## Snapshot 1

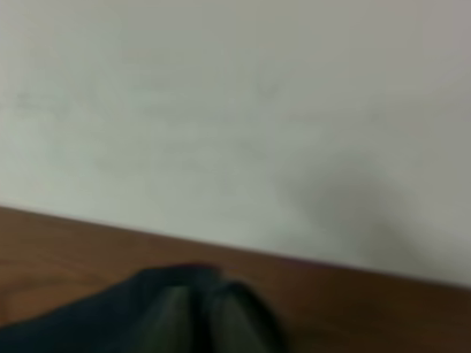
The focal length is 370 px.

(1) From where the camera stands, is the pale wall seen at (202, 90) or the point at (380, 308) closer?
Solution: The closer one is the pale wall seen at (202, 90).
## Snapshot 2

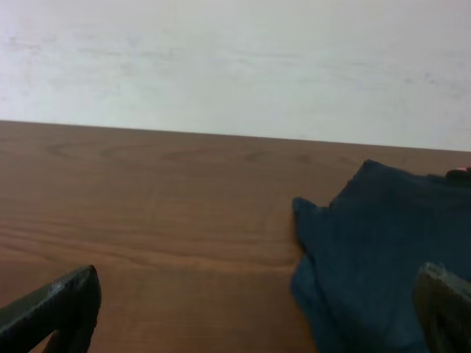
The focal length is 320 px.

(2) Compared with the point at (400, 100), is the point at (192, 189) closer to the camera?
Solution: yes
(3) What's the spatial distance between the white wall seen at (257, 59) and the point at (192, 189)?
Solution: Straight line: 25.3 cm.
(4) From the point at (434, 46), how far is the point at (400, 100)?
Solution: Approximately 9.9 cm.
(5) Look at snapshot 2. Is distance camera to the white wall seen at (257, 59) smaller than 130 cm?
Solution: yes
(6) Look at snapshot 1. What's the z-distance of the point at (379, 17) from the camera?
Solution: 18.3 cm, roughly.
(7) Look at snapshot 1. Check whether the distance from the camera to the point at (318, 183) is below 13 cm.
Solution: no
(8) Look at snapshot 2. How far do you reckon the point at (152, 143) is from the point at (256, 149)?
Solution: I get 18.3 cm.
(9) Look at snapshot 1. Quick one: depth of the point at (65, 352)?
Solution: 26.8 cm from the camera.
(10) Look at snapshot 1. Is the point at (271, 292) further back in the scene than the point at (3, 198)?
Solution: no
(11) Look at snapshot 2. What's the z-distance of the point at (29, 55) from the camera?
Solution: I'd estimate 56.5 cm.
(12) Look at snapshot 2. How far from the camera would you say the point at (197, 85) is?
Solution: 56.7 cm.
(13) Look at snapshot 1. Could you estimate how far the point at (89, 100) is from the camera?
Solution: Its depth is about 26.5 cm.
